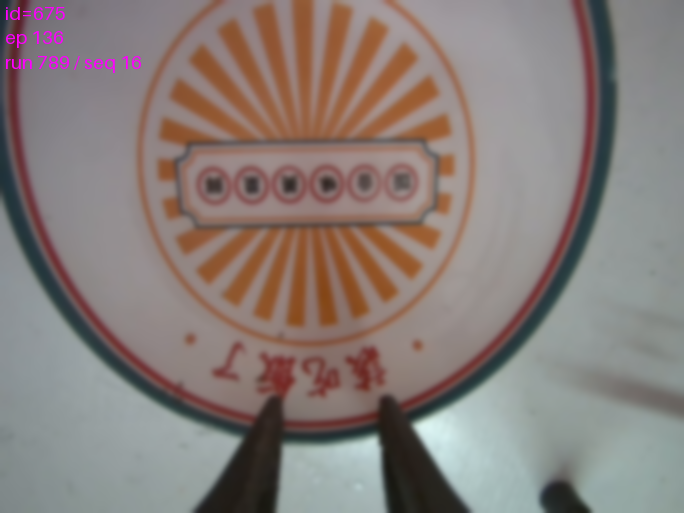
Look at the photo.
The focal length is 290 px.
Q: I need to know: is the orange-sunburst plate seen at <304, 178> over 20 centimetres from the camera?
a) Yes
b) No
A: b
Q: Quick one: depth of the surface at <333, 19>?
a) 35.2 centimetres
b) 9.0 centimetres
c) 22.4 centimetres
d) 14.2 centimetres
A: b
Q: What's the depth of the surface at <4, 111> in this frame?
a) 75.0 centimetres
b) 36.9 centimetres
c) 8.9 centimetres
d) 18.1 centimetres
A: c
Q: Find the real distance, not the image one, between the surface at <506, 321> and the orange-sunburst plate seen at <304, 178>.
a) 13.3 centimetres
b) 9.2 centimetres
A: b
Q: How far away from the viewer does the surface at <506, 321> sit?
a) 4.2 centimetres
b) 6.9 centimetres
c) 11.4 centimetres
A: c
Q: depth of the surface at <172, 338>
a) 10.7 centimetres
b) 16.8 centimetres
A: a
